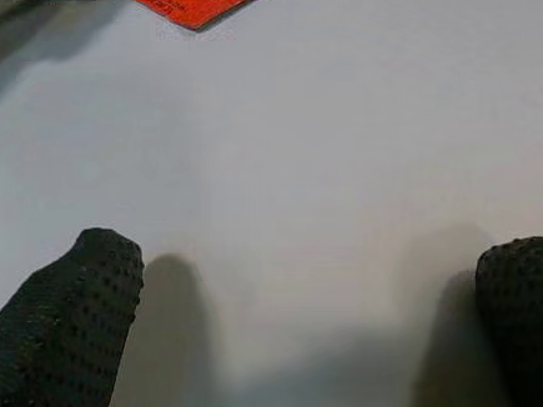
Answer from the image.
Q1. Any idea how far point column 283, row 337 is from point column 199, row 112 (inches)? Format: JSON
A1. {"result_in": 2.7}

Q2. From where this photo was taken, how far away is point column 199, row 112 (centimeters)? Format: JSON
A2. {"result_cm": 14.0}

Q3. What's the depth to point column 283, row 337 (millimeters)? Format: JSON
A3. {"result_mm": 100}

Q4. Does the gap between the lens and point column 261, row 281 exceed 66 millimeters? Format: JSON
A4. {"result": true}

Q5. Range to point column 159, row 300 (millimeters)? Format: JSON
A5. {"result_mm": 108}

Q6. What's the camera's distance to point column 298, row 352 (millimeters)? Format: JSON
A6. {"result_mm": 98}

